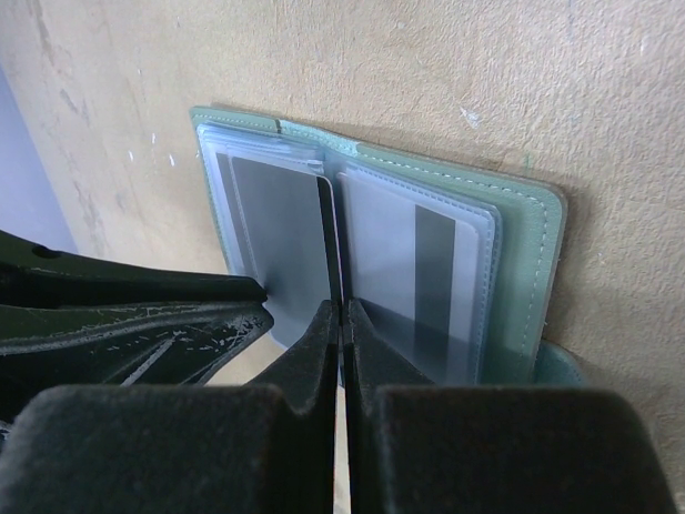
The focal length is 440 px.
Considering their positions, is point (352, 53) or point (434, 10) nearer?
point (434, 10)

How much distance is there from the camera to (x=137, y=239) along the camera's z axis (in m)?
0.369

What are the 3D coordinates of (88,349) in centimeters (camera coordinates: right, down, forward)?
(-8.3, 3.0, 14.2)

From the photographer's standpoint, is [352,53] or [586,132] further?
[352,53]

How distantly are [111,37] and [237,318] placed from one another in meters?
0.189

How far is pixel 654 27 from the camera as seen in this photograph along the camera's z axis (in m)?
0.070

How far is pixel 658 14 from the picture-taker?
0.069m

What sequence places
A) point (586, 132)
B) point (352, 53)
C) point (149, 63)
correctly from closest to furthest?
1. point (586, 132)
2. point (352, 53)
3. point (149, 63)

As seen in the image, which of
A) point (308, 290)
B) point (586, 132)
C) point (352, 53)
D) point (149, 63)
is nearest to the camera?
point (586, 132)

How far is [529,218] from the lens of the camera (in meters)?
0.093

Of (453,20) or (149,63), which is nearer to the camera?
(453,20)

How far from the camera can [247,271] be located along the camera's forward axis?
0.191 m

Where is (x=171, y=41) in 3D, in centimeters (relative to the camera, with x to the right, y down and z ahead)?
(-7.6, -9.5, 19.3)

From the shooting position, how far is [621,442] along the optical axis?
1.23 inches

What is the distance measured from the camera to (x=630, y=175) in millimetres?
81

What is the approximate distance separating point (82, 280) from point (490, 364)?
0.139 metres

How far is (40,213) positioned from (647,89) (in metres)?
0.747

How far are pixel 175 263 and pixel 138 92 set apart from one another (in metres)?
0.119

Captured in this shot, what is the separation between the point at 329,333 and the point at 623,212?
6.9 centimetres

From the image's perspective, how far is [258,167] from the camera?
15.2cm

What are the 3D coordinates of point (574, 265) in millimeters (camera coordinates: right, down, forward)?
(51, 2, 95)

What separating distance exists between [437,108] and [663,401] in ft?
0.269

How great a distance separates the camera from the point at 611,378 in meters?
0.098
